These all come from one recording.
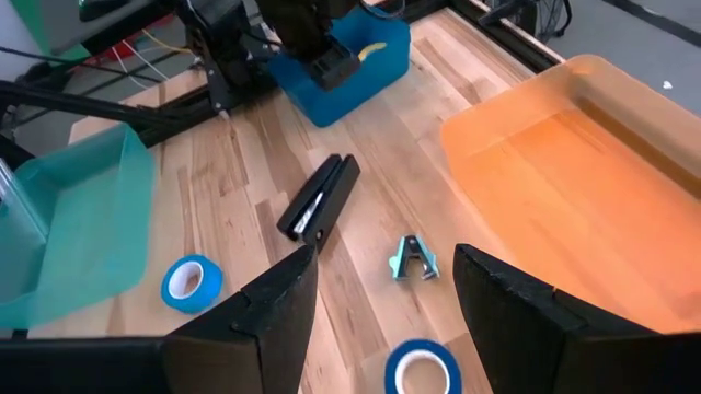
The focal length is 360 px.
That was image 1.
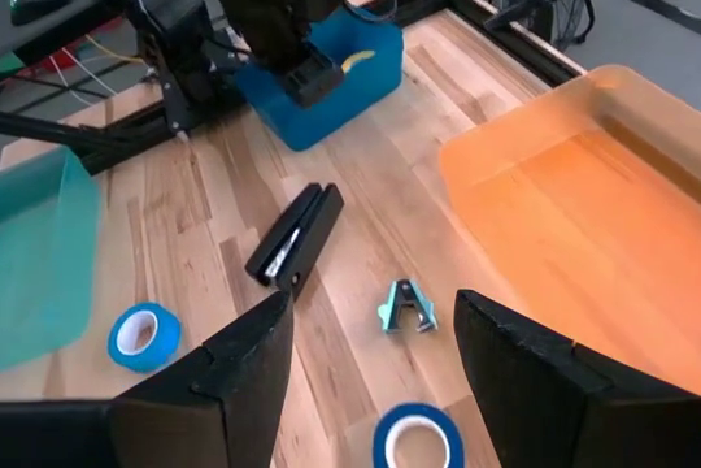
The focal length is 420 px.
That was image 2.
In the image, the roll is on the left.
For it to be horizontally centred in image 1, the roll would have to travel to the right.
